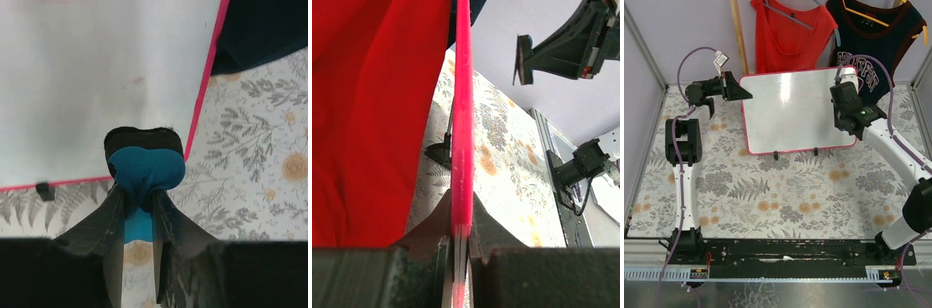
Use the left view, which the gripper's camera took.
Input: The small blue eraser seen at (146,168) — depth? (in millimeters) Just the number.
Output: 127
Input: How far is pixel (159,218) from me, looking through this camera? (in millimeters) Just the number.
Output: 98
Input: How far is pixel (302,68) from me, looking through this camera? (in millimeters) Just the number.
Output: 395
